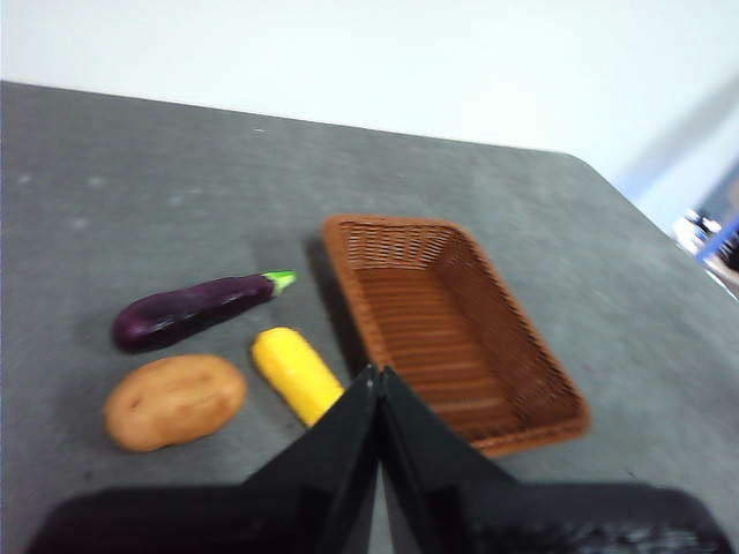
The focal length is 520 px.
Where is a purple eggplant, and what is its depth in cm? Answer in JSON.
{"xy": [165, 317], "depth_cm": 42.1}
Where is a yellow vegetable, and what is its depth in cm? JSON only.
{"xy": [293, 368], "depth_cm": 43.0}
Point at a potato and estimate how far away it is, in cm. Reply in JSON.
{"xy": [178, 398], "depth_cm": 35.5}
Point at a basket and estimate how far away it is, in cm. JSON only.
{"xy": [434, 312], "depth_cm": 59.9}
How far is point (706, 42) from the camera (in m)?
1.049
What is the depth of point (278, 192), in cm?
67.0
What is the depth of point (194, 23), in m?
0.669
